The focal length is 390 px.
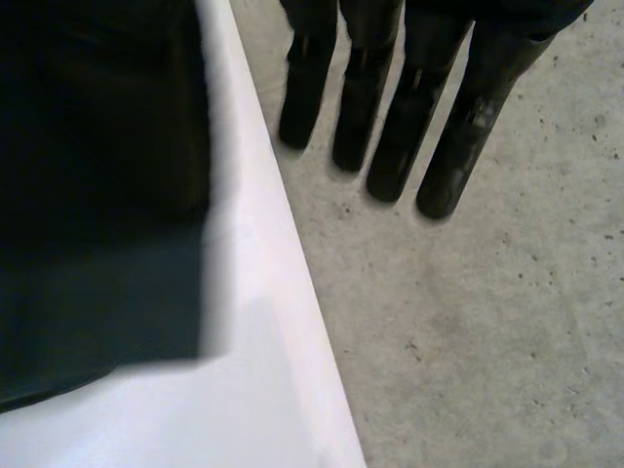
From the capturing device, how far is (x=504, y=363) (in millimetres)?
483

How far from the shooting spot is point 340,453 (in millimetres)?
432

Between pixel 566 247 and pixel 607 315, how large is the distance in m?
0.092

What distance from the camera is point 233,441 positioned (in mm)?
240

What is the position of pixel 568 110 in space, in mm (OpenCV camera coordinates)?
(320, -148, 467)

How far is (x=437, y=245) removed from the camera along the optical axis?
1.658 feet

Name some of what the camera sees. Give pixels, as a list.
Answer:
- cloth (98, 194)

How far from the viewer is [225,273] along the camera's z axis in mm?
299

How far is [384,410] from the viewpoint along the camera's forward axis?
52.0 cm

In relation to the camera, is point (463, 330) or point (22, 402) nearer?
point (22, 402)

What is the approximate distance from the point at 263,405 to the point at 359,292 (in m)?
0.265

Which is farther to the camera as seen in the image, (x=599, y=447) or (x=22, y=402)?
(x=599, y=447)

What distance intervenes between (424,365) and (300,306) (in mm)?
192

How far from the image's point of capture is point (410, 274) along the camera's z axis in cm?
51.4

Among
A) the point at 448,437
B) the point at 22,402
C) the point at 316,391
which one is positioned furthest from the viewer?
the point at 448,437

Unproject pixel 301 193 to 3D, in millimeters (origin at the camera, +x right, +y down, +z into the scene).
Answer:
(-10, -54, 553)

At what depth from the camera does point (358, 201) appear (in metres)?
0.533

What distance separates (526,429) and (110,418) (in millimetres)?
504
